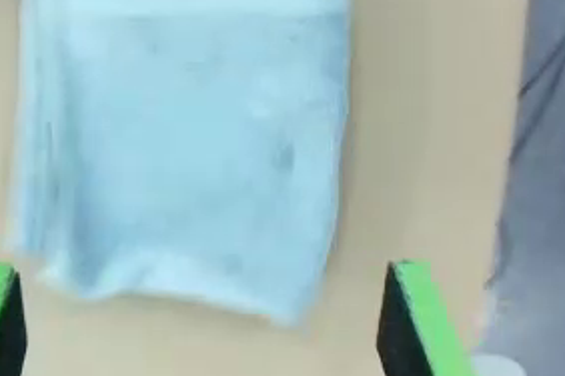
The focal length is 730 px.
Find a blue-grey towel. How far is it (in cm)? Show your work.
Pixel: (187, 131)
Opposite edges: (18, 122), (344, 143)
Size in pixels = √((344 - 18)² + (143 - 122)²) = 327 px
True size ≈ 17.6 cm
Depth = focal length · true size / size in pixels = 730 · 17.6 / 327 = 39.3 cm
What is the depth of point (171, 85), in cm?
37.1
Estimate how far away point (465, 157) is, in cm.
37.6
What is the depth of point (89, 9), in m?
0.38
